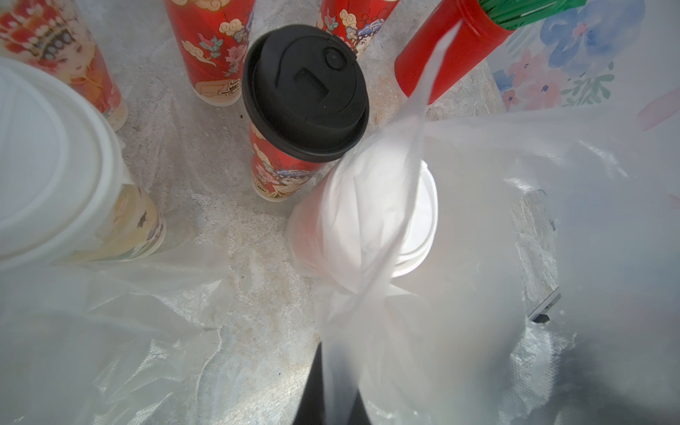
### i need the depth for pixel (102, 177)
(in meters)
I'd estimate 0.108 meters.

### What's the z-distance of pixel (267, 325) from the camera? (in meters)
Around 0.278 meters.

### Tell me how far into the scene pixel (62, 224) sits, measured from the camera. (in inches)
That's 3.9 inches.

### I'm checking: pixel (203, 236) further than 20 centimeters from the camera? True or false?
true

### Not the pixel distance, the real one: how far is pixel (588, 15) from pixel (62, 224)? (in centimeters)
The distance is about 78.3 centimeters.

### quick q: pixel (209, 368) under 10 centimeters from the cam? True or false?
false

